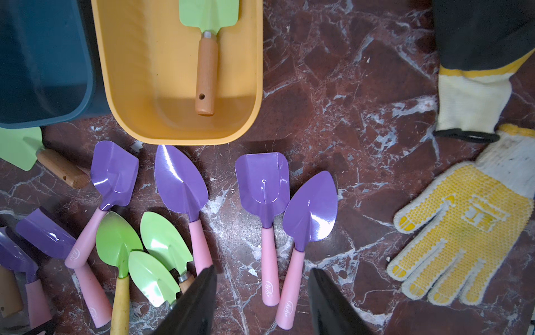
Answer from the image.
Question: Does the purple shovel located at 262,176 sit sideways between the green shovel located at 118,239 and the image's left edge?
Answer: No.

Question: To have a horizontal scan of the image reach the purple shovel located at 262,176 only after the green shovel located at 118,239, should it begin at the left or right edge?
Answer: Left.

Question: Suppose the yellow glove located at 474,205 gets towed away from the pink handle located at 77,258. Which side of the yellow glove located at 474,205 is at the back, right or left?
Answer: Left.

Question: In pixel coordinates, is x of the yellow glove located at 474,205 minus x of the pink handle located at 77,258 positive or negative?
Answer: Positive.

